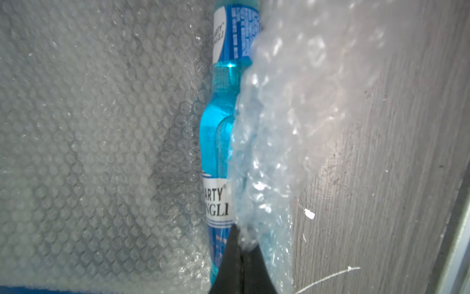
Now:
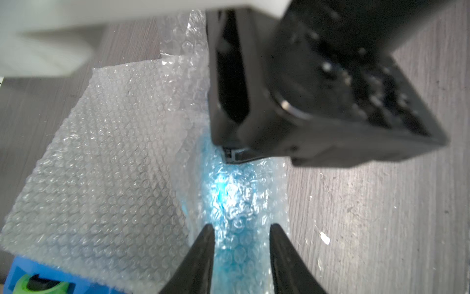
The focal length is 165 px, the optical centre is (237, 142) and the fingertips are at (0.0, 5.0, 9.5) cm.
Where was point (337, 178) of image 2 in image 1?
[323, 150]
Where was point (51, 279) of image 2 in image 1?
out of view
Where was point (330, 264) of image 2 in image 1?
[314, 235]
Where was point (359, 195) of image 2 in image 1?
[347, 165]
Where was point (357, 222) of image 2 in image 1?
[344, 193]
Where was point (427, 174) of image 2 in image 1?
[430, 127]
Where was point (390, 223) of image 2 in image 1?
[379, 188]
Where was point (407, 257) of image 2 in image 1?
[392, 216]
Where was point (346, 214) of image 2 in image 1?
[332, 187]
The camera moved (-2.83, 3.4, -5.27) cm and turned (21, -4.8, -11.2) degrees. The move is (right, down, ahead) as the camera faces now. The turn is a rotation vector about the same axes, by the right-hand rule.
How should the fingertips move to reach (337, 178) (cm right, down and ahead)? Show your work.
Match in image 1: (323, 150)
Lens distortion: small
Without the rotation = (323, 150) rotated by (-21, 4.8, 11.2) degrees = (343, 239)
Shift in y = 239 - 178 = 61 px
Pixels from centre = 239 - 142 = 97 px
Depth = (focal length · move down - pixels from centre · move ahead) / shift = (165 · 3.4 - 97 · (-5.27)) / 61 = (561 - (-511.19)) / 61 = 1072.19 / 61 = 17.6 cm
Right of the camera ≈ 10.7 cm
Down from the camera ≈ 3.6 cm
From the fingertips = (right, down, depth) - fingertips = (10.7, 3.6, 17.6) - (0.0, 5.0, 9.5) = (10.7, -1.4, 8.1) cm
Between the fingers? no
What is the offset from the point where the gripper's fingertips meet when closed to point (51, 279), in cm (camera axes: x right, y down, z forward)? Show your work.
Match in image 1: out of view, so can't triangulate
Depth by eye ≈ 16.4 cm
Right of the camera ≈ -18.7 cm
Down from the camera ≈ 12.8 cm
From the fingertips = (right, down, depth) - fingertips = (-18.7, 12.8, 16.4) - (0.0, 5.0, 9.5) = (-18.7, 7.8, 6.9) cm
Between the fingers? no
